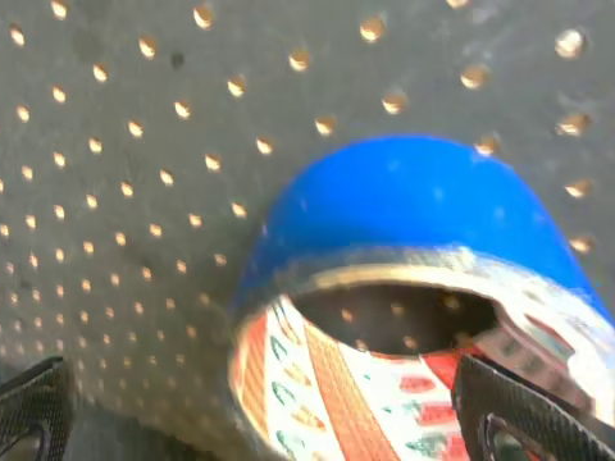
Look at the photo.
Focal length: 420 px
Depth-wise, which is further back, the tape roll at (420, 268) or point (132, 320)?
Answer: point (132, 320)
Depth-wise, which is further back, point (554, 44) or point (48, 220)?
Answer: point (48, 220)
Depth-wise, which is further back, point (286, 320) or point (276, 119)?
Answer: point (286, 320)
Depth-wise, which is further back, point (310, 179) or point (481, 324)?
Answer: point (481, 324)
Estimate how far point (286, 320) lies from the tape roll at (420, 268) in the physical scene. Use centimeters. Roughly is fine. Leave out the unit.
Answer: 8
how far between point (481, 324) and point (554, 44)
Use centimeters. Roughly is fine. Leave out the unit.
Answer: 9
